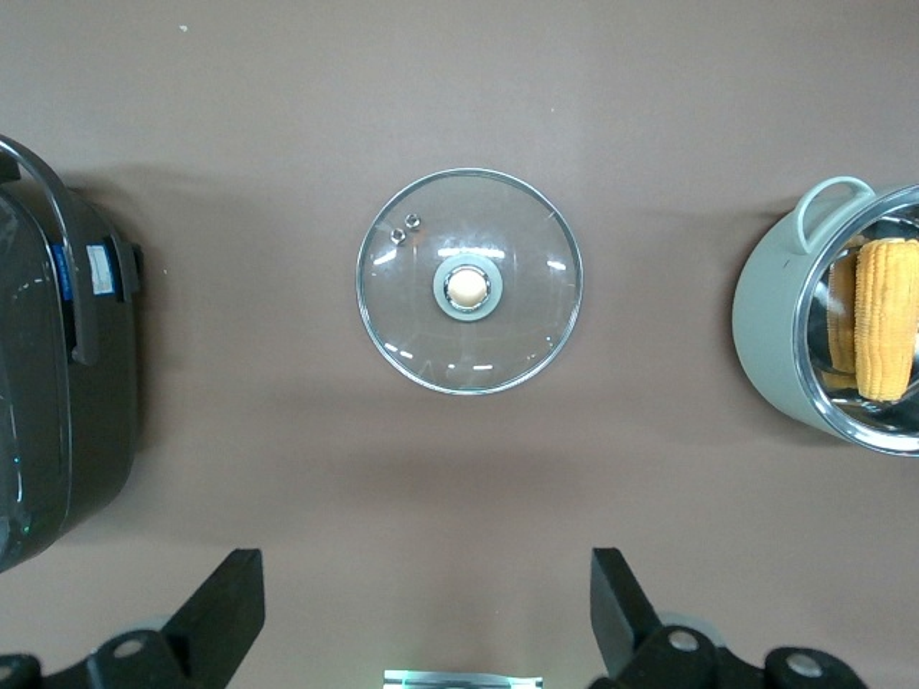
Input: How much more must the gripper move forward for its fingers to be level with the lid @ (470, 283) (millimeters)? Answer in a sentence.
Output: The forward offset of the lid @ (470, 283) from the gripper's fingertips along the gripper's pointing direction is 382 mm.
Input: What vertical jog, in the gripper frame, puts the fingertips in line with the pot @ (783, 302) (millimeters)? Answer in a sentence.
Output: The up/down offset of the pot @ (783, 302) from the tool axis, in the end effector's frame, is 76 mm up.
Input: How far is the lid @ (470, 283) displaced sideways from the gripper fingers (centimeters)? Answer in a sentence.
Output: The lateral offset of the lid @ (470, 283) from the gripper fingertips is 1.6 cm to the right.
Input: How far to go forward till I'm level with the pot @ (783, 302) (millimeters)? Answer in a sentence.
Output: Moving straight along its axis, the tool tip reaches the level of the pot @ (783, 302) after 333 mm.
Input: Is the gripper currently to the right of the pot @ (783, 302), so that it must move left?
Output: Nope.
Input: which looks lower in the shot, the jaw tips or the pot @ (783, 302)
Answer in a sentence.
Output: The jaw tips are lower in the shot.
